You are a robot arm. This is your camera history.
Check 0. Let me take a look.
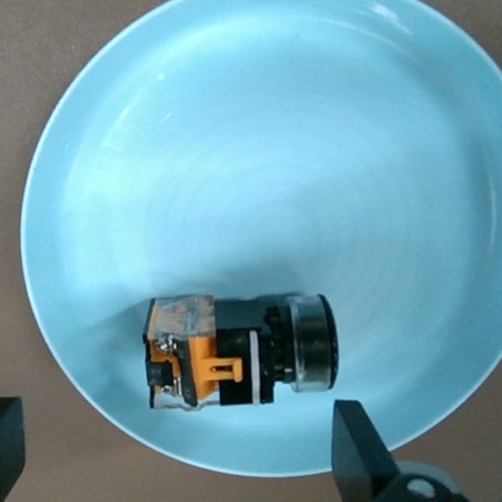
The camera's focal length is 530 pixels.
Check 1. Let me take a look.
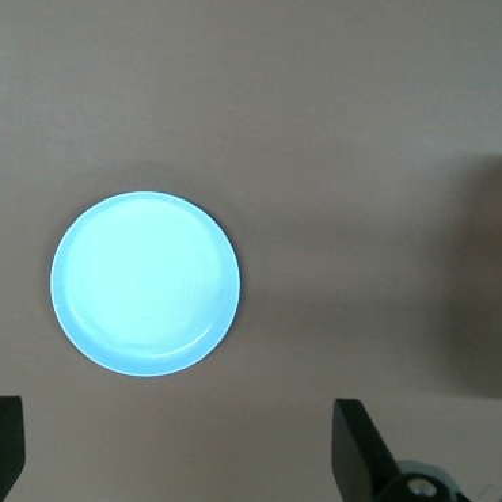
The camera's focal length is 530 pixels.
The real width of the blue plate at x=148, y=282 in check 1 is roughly 7.4 in.
